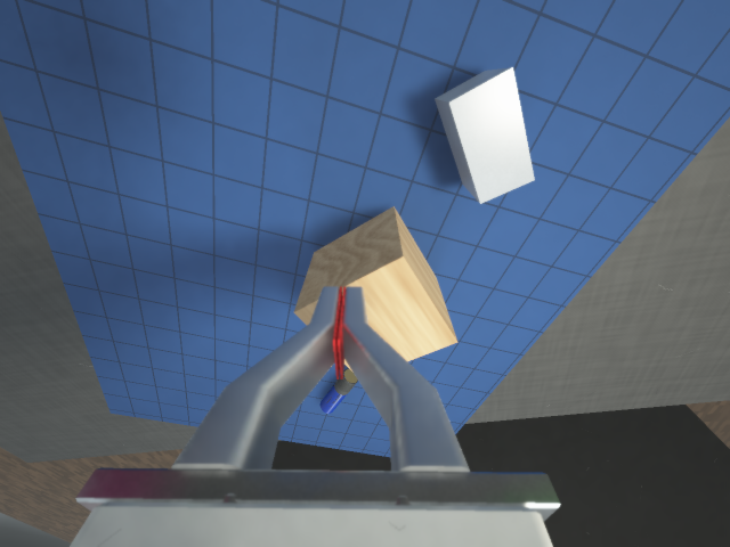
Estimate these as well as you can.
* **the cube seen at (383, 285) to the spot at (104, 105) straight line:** 16 cm.
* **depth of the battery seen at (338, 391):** 24 cm.
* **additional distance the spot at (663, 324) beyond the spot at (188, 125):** 7 cm.
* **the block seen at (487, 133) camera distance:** 12 cm.
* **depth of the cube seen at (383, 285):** 13 cm.
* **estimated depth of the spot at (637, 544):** 41 cm.
